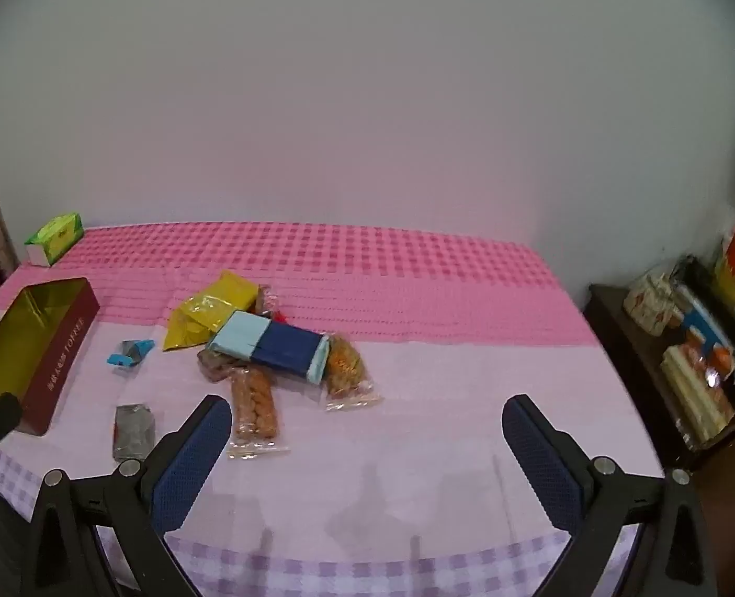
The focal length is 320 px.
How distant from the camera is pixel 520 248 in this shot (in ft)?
1.978

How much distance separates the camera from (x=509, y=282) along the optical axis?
19.52 inches

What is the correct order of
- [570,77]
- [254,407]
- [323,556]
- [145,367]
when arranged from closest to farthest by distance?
[323,556]
[254,407]
[145,367]
[570,77]

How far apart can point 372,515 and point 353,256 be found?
38.2 cm

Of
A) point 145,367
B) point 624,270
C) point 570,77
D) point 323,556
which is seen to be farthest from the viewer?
point 624,270

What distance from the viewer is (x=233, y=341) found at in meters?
0.299

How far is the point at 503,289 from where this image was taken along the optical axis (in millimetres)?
480

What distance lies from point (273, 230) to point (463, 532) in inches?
21.11

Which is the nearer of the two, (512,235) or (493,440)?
(493,440)

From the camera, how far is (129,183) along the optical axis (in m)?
0.506

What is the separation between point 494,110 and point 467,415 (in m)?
0.488

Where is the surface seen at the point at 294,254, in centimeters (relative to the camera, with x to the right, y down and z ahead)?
(-11.6, -7.0, 50.2)

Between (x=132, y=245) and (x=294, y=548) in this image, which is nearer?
(x=294, y=548)

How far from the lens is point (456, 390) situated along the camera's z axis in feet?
1.059

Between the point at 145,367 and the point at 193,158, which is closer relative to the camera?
the point at 145,367

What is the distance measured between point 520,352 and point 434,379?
13.1 cm

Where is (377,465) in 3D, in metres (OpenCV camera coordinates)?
(0.009, 0.145, 0.252)

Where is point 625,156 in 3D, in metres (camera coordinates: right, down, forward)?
(0.561, -0.312, 0.479)

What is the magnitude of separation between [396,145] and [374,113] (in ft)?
0.223

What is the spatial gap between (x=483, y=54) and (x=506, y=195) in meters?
0.274

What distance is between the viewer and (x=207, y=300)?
1.133ft

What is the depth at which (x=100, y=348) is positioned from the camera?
11.98 inches

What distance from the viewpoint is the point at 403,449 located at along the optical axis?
0.267m
